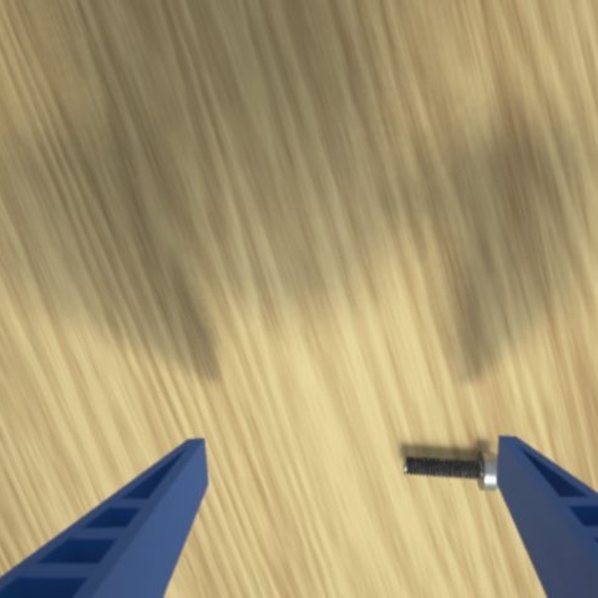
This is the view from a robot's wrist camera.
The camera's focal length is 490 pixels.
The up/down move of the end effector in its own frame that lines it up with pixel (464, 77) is 4 inches up.
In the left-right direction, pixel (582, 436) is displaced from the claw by 3 inches to the right.
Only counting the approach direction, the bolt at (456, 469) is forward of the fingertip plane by 1 inch.
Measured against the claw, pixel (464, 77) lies right.
